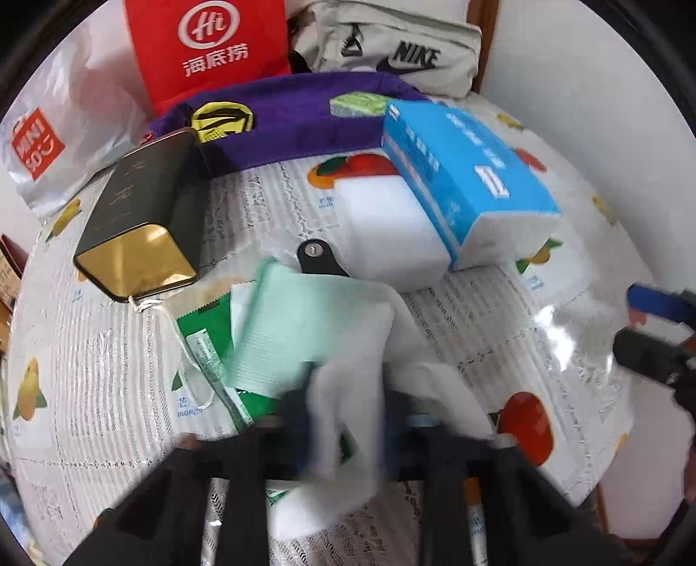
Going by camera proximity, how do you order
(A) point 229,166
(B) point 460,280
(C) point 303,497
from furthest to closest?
(A) point 229,166 > (B) point 460,280 > (C) point 303,497

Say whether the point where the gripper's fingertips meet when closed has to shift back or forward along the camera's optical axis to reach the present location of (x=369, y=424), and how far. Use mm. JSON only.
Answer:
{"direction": "back", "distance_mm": 43}

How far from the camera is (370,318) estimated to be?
0.12 m

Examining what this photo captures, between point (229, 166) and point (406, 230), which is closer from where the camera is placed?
point (406, 230)

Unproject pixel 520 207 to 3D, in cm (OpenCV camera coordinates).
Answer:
(10.5, -5.6, 12.6)

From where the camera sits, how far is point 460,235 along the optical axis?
146 mm

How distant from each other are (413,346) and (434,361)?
0.73 inches

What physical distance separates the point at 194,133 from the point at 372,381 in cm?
22.1

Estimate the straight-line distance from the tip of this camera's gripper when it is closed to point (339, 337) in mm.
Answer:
23

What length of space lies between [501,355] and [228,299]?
0.17 meters

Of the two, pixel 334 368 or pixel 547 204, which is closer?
pixel 334 368

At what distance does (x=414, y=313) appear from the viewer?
154mm

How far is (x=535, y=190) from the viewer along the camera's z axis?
0.445 feet

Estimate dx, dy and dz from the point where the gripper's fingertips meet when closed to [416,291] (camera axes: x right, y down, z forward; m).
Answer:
(0.045, -0.042, 0.030)

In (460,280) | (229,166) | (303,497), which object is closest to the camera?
(303,497)

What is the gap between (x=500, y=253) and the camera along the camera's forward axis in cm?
16.1

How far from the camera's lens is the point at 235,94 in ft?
0.92

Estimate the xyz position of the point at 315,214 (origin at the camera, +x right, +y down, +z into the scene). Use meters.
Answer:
(-0.021, -0.065, 0.190)

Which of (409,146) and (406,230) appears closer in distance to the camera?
(406,230)

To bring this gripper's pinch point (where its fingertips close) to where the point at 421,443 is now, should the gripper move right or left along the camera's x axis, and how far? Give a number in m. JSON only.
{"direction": "right", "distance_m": 0.023}

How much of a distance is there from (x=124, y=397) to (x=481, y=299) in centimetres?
24.2

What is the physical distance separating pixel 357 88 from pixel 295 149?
0.22 m

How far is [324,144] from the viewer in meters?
0.22

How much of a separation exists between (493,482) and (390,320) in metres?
0.08

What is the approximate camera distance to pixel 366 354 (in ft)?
0.35

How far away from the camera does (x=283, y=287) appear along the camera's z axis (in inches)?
5.03

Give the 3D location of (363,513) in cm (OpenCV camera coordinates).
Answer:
(1.0, 10.4, 10.2)
